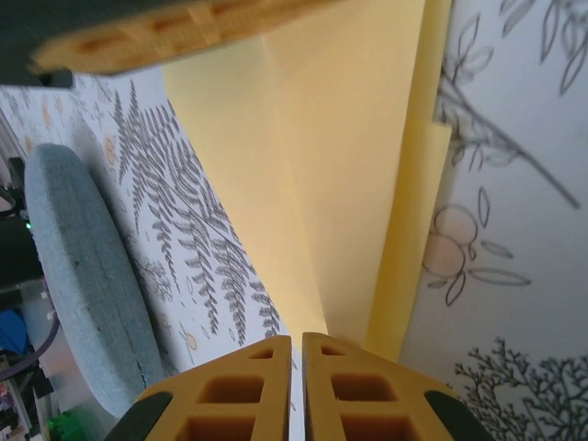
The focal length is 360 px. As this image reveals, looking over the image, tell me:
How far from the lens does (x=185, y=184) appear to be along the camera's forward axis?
0.473 ft

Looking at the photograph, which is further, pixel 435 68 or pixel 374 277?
pixel 374 277

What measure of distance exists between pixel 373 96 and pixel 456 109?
0.68 inches

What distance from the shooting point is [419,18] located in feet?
0.216

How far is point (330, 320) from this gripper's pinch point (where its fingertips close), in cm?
1.5

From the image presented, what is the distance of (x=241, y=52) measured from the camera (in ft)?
0.331

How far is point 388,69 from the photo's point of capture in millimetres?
73

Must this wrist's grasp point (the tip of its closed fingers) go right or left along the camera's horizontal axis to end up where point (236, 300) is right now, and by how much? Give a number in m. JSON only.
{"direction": "left", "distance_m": 0.023}

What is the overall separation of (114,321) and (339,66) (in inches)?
6.76

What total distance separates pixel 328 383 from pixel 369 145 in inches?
1.96

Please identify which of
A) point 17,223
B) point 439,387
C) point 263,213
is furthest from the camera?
point 17,223

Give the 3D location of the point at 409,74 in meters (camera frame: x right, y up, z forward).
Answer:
(0.022, 0.028, 0.070)

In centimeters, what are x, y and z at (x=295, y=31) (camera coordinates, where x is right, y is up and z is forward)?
(0.0, 4.4, 8.5)

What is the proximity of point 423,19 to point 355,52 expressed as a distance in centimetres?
1.5

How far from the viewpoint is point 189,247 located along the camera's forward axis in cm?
15.5

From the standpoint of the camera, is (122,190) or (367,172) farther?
(122,190)

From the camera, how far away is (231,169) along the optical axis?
119mm

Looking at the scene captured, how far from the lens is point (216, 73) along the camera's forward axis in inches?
4.37

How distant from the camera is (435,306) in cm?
8.0

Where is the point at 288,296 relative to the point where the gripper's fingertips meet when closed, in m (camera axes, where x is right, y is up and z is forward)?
(-0.002, 0.010, 0.021)

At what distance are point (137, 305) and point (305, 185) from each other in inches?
5.64

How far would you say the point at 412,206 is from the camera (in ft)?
0.254

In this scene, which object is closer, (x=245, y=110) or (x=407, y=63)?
(x=407, y=63)

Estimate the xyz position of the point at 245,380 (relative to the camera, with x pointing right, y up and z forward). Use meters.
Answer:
(-0.010, -0.032, 0.072)

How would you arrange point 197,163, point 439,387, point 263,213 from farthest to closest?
point 197,163
point 263,213
point 439,387

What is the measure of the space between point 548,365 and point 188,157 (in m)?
0.124

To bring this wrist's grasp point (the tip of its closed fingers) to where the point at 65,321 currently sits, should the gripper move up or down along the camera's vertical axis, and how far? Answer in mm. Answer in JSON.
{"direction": "down", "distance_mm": 22}
